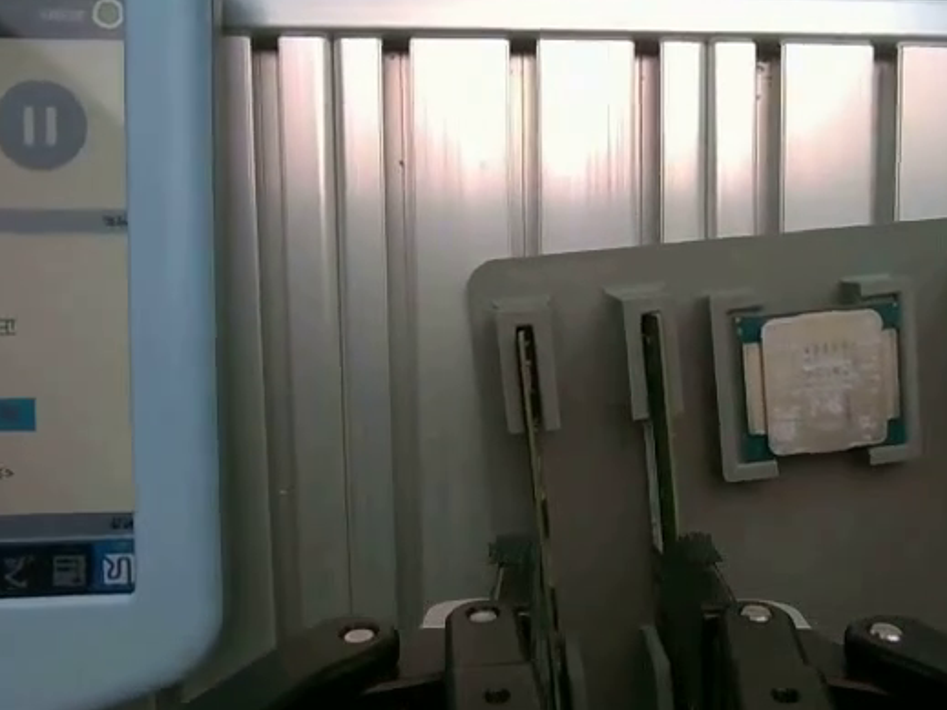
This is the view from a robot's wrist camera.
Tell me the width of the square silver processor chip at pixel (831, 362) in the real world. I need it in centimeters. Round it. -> 4
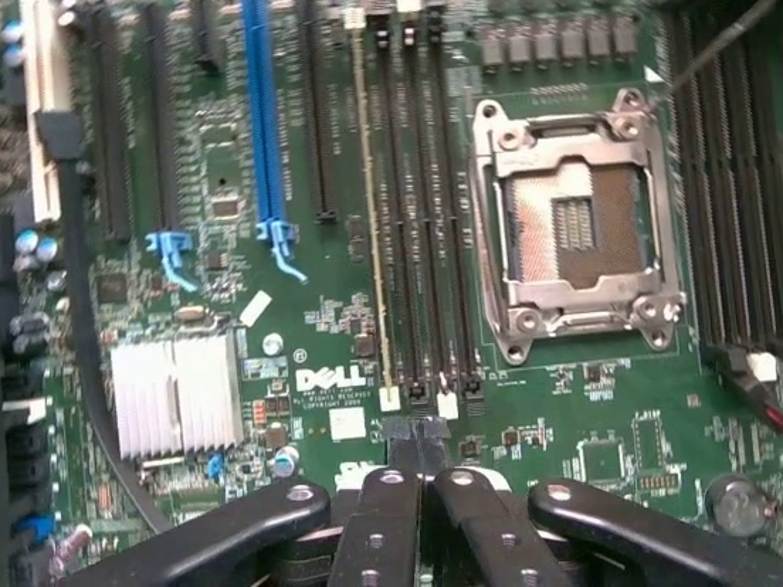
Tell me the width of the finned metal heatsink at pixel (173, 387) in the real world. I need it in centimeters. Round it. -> 5
